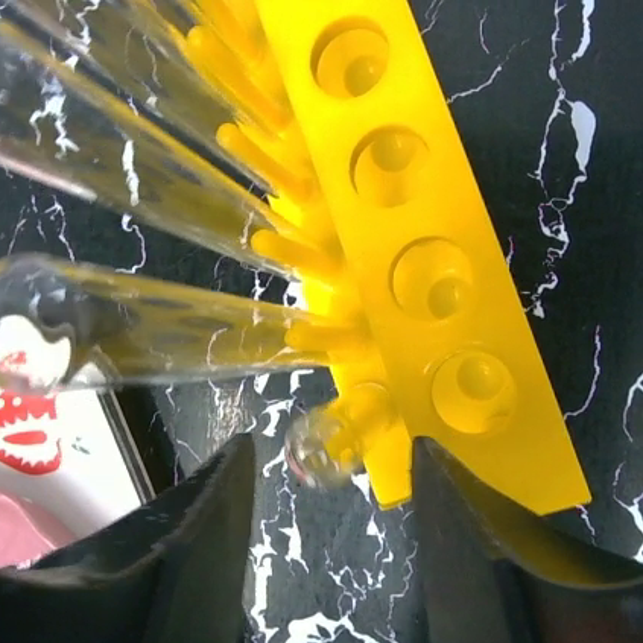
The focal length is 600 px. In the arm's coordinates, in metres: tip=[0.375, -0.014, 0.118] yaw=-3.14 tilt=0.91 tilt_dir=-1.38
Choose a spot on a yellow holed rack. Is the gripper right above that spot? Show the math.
Yellow holed rack: at (354, 140)
Spot straight below the gripper: (392, 420)
Error right in the picture ≈ 0.004 m
Error up in the picture ≈ 0.081 m
Picture right, in the arm's axes = (cos(yaw), sin(yaw)) = (cos(-3.14), sin(-3.14)) = (-1.000, -0.002)
Picture up, in the arm's axes = (-sin(yaw), cos(yaw)) = (0.002, -1.000)
Move = error right * picture right + error up * picture up = 0.004 * (-1.000, -0.002) + 0.081 * (0.002, -1.000) = (-0.004, -0.081) m
Goal = tip + move = (0.375, -0.014) + (-0.004, -0.081) = (0.371, -0.095) m
Distance to move = sqrt((-0.004)^2 + (-0.081)^2) = 0.081 m
Lined up (within 0.02 m)? 0.081 >= 0.02, so no
